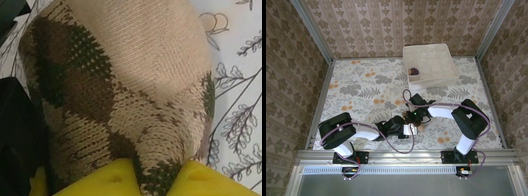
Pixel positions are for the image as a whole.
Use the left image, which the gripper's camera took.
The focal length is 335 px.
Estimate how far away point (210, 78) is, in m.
0.105
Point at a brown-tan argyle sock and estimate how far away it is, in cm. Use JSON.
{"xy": [121, 67], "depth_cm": 9.0}
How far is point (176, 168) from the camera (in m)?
0.080
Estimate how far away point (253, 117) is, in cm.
11.9
